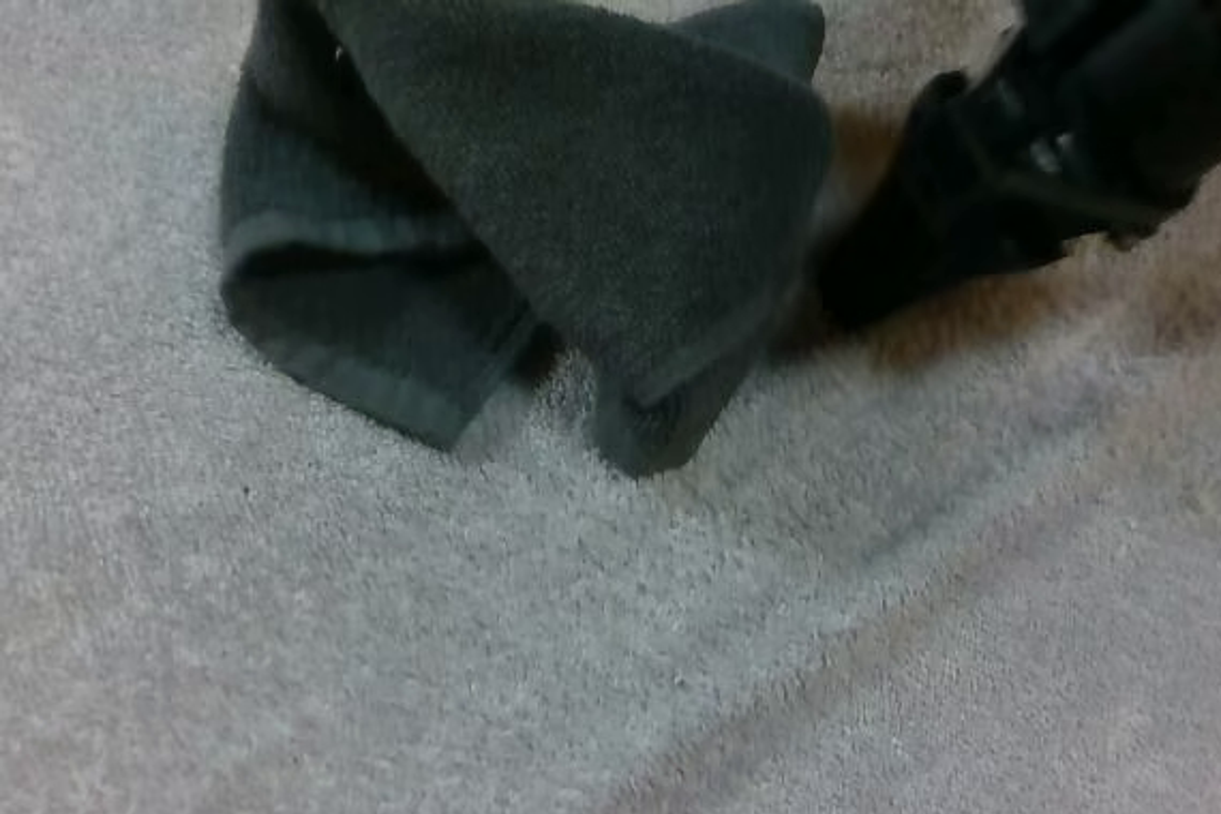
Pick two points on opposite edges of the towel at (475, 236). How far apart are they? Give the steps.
Actual size ≈ 15.4 cm
Opposite edges: (223, 236), (806, 236)
Apparent size = 806 - 223 = 583 px
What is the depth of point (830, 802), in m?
0.316
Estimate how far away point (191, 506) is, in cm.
32.0
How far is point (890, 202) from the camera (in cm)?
33.5
